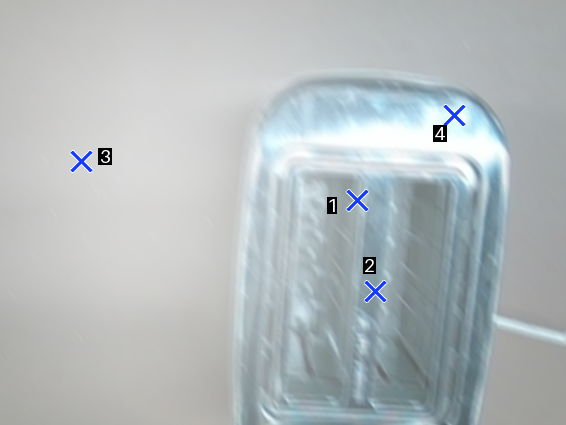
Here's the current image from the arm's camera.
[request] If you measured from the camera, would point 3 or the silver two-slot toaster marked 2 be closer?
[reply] the silver two-slot toaster marked 2
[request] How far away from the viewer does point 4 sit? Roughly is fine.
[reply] 40 centimeters
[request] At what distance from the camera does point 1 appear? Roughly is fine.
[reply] 41 centimeters
